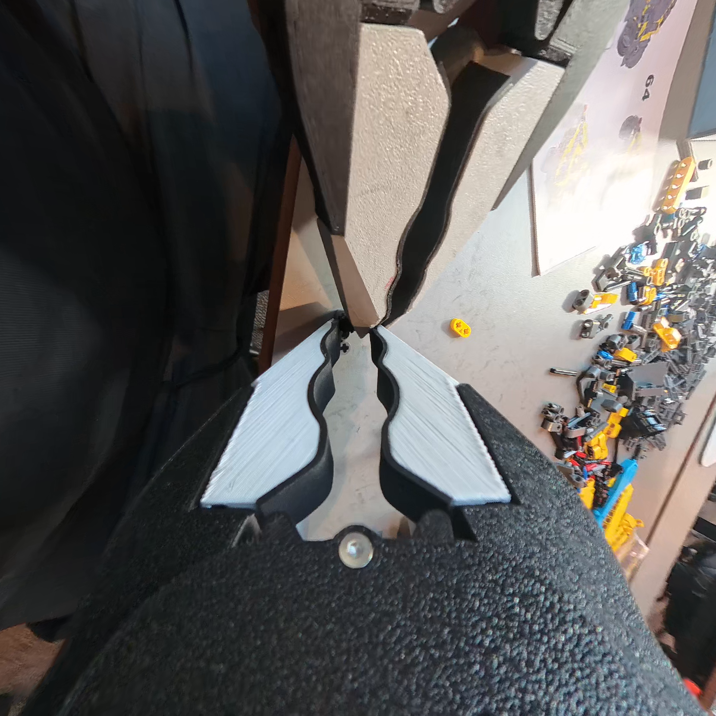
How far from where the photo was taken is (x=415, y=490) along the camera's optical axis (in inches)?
2.67

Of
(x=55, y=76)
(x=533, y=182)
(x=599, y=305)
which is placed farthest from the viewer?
(x=599, y=305)

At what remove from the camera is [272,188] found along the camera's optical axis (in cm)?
22.2

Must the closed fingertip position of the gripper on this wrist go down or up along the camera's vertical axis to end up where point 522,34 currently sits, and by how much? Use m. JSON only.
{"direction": "up", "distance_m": 0.063}

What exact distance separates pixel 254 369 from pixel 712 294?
47.8 centimetres

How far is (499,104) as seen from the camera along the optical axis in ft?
0.254

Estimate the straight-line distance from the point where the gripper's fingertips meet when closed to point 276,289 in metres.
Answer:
0.044

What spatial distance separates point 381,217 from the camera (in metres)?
0.086

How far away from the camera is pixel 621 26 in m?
0.164

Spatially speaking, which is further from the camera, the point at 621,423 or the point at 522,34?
the point at 621,423

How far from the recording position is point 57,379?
108 mm

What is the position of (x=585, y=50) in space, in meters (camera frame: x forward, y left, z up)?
(0.079, -0.060, 0.081)

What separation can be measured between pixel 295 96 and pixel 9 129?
0.102m

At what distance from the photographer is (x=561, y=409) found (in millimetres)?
251

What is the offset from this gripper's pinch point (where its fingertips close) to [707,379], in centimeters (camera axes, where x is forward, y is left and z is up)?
(22.4, -43.9, -4.0)

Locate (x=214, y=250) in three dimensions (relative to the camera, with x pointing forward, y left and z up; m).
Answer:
(0.211, 0.101, 0.075)

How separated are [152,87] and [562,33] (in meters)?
0.210

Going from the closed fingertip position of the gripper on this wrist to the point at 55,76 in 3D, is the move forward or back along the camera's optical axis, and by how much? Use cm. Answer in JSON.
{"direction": "back", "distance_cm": 3.5}

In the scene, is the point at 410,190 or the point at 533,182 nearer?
the point at 410,190

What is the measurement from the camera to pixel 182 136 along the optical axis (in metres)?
0.184

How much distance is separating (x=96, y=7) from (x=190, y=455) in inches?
9.65

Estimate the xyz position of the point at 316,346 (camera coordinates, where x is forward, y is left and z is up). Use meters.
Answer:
(0.115, 0.016, 0.004)

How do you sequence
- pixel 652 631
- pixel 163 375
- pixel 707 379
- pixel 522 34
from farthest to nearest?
pixel 652 631
pixel 707 379
pixel 163 375
pixel 522 34

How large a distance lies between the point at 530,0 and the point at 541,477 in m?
0.106

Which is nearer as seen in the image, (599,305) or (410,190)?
(410,190)

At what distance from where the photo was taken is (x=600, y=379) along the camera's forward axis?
0.269 metres

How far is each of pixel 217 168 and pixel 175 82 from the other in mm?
46
